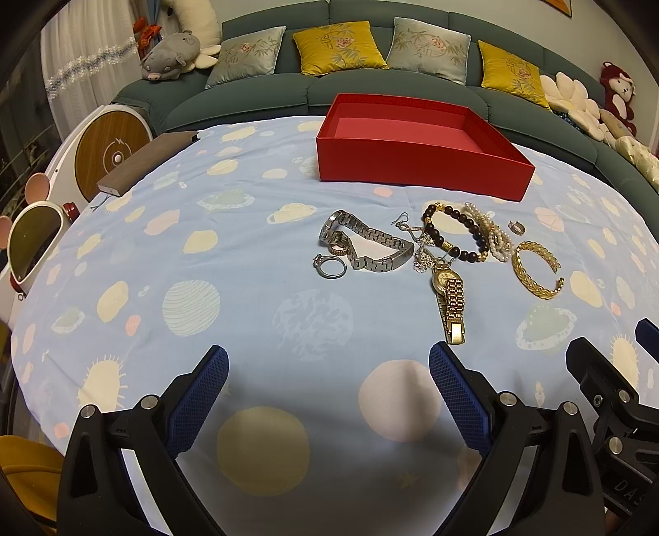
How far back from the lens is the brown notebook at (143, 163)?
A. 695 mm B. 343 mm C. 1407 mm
B.
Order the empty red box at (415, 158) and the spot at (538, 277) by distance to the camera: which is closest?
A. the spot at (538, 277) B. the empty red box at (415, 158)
A.
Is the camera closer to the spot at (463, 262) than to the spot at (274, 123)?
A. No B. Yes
B.
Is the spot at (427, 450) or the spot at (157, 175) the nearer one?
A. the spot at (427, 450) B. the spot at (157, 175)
A.
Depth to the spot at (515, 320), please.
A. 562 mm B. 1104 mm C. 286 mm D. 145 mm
D.
